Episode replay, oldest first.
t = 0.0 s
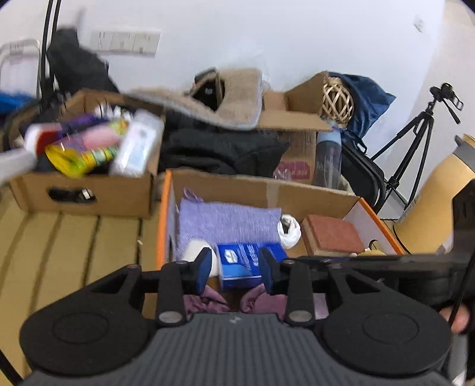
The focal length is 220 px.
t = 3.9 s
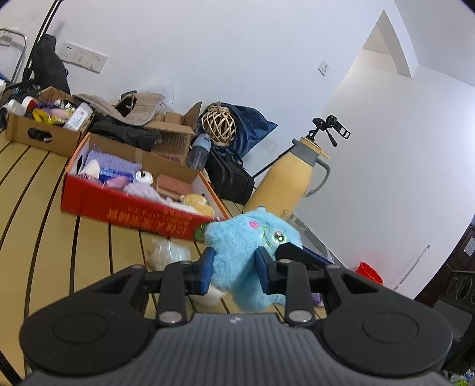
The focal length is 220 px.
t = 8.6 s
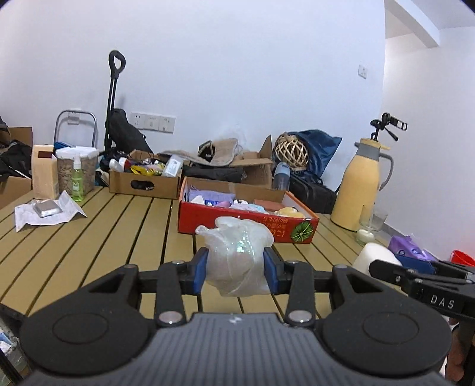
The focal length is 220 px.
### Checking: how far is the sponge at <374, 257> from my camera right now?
19.4 cm

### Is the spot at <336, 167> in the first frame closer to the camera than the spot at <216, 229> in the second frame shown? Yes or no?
no

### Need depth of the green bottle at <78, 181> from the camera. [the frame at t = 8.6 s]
47.2 cm

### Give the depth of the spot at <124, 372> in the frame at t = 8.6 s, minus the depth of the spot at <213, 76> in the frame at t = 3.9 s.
-98.9 cm

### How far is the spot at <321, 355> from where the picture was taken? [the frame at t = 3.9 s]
4.2 cm

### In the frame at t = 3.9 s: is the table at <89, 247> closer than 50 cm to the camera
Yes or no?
yes

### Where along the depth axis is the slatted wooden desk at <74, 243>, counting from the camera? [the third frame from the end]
20.9 cm

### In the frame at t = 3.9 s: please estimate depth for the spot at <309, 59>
117.8 cm

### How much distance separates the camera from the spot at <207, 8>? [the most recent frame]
92.0 cm

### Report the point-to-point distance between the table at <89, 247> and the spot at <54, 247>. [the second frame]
5.7 cm

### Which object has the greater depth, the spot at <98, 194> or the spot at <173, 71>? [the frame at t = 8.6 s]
the spot at <173, 71>

